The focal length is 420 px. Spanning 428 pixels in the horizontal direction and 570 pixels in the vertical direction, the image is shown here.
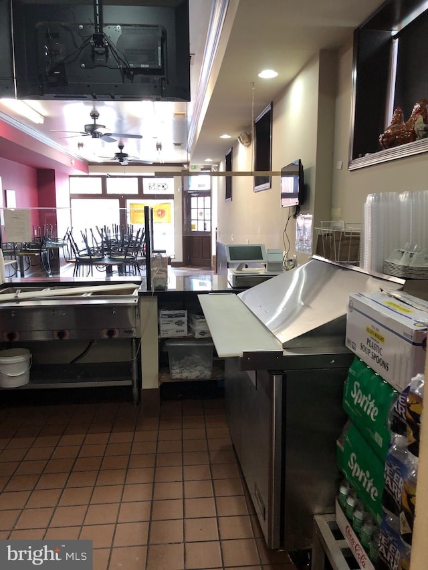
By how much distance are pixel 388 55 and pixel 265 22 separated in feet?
2.61

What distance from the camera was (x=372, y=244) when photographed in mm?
1799

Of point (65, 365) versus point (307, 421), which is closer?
point (307, 421)

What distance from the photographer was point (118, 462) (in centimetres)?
239

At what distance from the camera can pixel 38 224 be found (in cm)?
337

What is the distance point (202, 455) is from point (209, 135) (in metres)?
4.75

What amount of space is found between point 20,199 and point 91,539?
846 cm

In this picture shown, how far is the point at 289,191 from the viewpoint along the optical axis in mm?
3428

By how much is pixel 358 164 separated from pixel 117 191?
33.2 feet

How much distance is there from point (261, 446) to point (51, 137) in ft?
26.9

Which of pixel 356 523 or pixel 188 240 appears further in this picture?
pixel 188 240

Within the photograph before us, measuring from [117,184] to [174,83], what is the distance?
9654 mm

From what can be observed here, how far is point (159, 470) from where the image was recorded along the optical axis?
2.33 m

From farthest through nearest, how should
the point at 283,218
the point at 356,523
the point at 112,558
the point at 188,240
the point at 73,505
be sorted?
the point at 188,240 > the point at 283,218 > the point at 73,505 > the point at 112,558 > the point at 356,523

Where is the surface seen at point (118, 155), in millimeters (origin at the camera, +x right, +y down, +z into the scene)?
(-1830, -2491, 7996)

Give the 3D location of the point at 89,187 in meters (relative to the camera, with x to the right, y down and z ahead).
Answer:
(-3.49, -2.73, 11.66)

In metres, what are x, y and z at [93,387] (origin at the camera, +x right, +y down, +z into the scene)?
(-0.91, 0.77, 3.13)

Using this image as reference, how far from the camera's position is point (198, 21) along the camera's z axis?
3857mm

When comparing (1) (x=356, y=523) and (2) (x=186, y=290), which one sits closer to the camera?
(1) (x=356, y=523)

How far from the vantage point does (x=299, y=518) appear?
1679mm

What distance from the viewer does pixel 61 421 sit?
288cm

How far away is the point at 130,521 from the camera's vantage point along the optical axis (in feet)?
6.33

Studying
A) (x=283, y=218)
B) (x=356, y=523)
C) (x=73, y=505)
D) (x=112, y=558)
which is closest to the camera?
(x=356, y=523)
